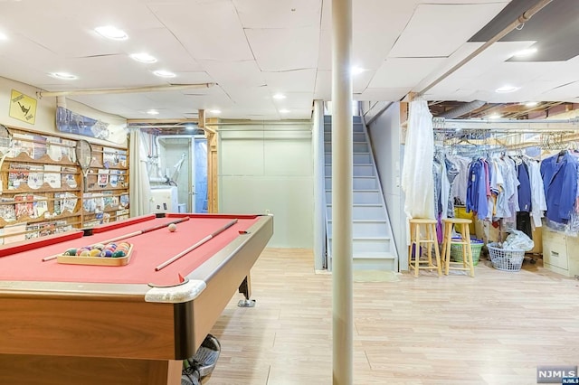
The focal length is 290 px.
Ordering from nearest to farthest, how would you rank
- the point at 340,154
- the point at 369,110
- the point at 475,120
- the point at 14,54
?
the point at 340,154 < the point at 14,54 < the point at 475,120 < the point at 369,110

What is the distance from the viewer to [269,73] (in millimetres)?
3078

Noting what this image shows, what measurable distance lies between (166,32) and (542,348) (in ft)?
12.0

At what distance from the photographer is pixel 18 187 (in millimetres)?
3205

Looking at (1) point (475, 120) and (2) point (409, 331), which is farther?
(1) point (475, 120)

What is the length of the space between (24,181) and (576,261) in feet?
22.0

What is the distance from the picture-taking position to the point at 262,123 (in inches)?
221

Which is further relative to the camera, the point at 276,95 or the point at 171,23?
the point at 276,95

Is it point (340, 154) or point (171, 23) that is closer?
point (340, 154)

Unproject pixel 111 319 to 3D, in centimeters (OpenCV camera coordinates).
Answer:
(-56, 40, 93)

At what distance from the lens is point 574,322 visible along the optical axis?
8.48 ft

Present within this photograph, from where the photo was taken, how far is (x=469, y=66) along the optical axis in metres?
2.86

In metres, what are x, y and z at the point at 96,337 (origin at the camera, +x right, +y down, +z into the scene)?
(-0.61, 0.46, 0.93)

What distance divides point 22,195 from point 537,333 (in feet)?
17.0

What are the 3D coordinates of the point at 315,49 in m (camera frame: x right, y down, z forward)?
(0.22, -1.21, 2.49)

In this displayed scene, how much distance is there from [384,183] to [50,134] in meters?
4.69

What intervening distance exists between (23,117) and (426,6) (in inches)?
162

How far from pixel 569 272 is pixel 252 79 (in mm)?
4649

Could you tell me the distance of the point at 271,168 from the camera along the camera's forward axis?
566cm

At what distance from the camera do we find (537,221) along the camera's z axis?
3.95 m

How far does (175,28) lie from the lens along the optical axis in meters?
2.14

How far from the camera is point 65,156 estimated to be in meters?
3.89

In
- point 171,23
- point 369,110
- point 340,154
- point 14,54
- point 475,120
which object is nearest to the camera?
point 340,154
